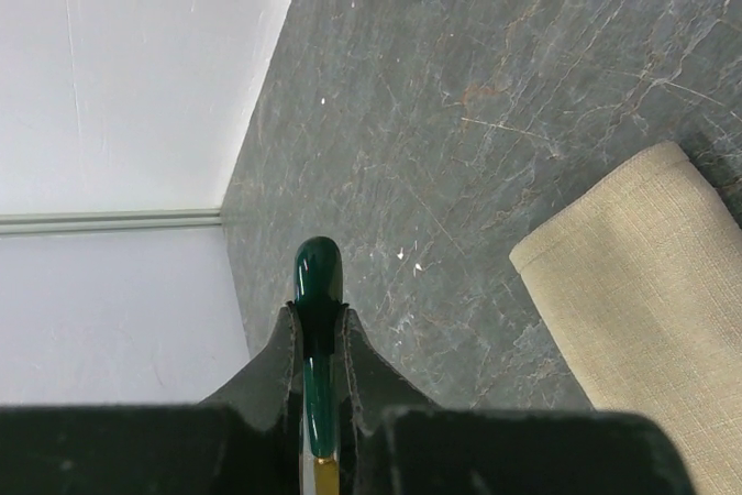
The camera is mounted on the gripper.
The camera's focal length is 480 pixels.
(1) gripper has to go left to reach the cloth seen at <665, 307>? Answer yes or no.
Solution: No
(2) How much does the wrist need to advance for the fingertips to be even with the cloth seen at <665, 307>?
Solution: Around 0.030 meters
